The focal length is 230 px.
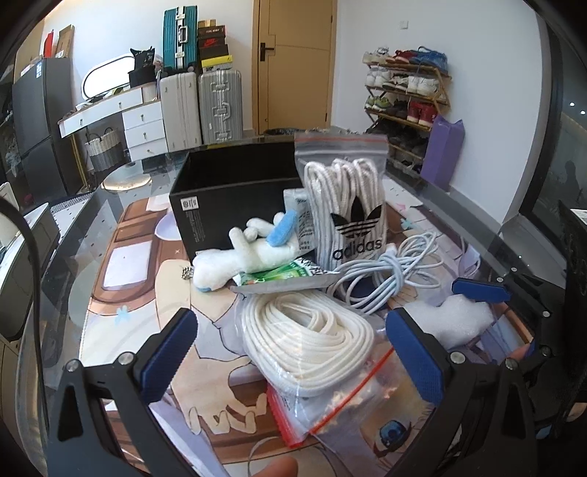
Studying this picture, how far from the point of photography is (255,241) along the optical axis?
0.171 m

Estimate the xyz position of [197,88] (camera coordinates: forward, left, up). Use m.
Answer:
(1.344, 0.741, 1.218)

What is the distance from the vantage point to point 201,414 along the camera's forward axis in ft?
0.325

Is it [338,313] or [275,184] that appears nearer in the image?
[338,313]

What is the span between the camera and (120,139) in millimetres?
1373

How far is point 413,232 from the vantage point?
249mm

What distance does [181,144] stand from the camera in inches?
61.27

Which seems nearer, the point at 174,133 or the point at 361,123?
the point at 174,133

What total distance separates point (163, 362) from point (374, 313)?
0.487 feet

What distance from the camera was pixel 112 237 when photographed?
219mm

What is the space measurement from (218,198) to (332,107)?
2.726 m

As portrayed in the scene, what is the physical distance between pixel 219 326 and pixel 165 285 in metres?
0.068

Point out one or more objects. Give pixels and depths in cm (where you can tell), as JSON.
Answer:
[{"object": "printed anime mat", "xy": [121, 264], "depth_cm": 18.7}, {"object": "white plush toy", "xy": [245, 257], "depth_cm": 16.1}, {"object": "open black box", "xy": [234, 194], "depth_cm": 16.0}, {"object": "green snack packet", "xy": [282, 275]}, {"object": "purple bag", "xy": [442, 150], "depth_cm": 107.0}, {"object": "shoe rack", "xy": [407, 95], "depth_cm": 117.9}]

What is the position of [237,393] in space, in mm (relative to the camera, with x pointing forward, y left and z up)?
(114, 34, -92)

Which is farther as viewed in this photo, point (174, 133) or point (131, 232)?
point (174, 133)

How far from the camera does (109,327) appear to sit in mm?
132

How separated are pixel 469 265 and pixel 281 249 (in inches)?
8.72

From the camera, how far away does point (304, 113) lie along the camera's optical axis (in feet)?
7.410
